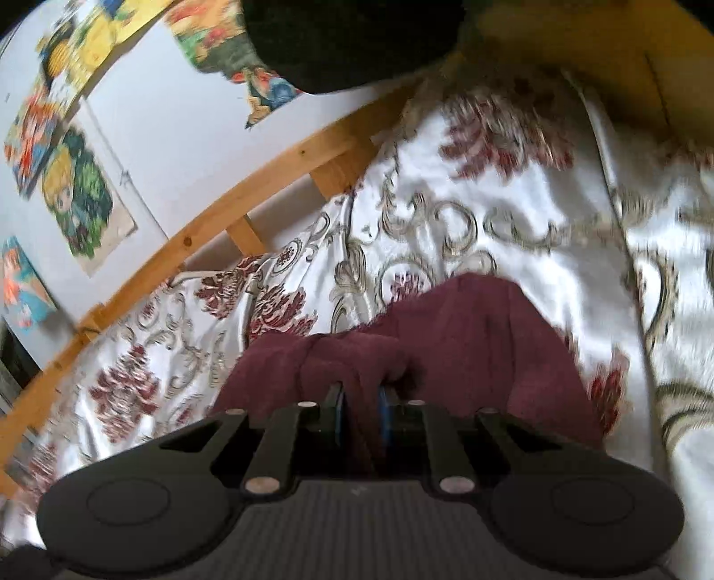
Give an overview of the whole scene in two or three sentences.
The view is tilted and looks across a bed covered with a shiny, pale bedspread patterned with red flowers and gold scrolls. A maroon piece of fabric lies on it, just beyond the black gripper at the bottom of the photo. Behind the bed are a wooden rail and a white wall with colorful pictures on it.

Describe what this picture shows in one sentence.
A black gripper is in front of a crumpled maroon cloth lying on a shiny white bedspread with a red and gold floral pattern.

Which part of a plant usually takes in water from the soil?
The roots

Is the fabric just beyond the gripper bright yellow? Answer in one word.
No

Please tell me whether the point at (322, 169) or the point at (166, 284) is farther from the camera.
the point at (166, 284)

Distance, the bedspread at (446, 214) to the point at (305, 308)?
about 173 millimeters

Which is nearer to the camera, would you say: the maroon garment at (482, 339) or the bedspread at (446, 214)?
the maroon garment

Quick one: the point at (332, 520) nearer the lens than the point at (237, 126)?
yes

